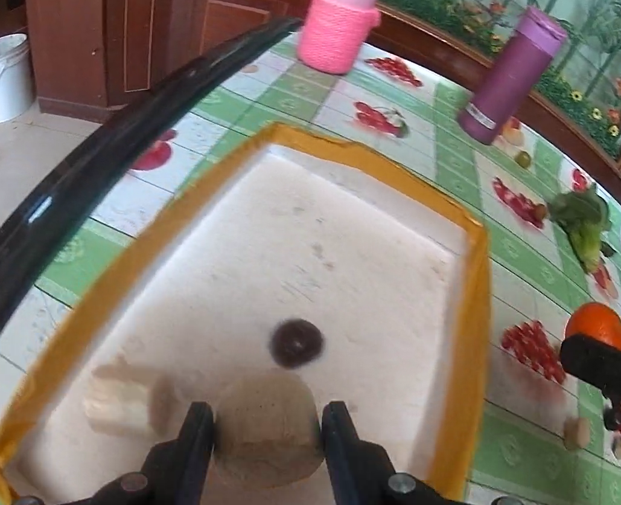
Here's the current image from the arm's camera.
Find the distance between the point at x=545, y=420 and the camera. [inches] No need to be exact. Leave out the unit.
9

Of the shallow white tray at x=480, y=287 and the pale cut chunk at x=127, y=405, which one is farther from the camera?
shallow white tray

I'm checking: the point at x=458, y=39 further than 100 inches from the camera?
no

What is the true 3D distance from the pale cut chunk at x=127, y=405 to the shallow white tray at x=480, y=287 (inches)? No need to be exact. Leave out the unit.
9

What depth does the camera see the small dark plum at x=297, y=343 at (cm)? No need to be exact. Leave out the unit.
18

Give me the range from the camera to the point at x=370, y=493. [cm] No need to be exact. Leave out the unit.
7

